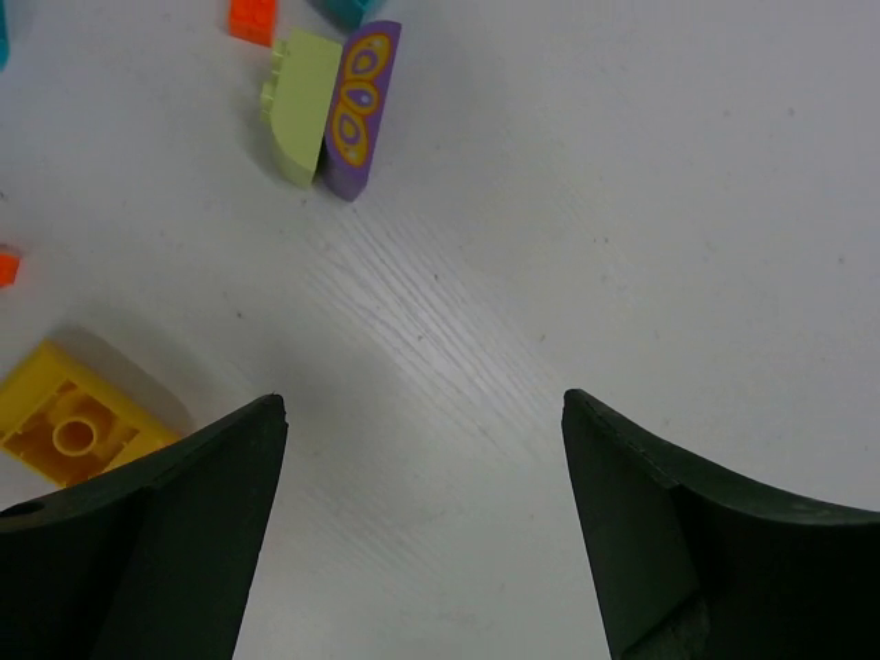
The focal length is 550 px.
the lime-green brick at pixel 305,110 from gripper fingertips - 115 mm.
claw tip to the purple curved tile distance - 116 mm.
sideways offset of the yellow brick at pixel 76,426 from fingertips - Left 121 mm.
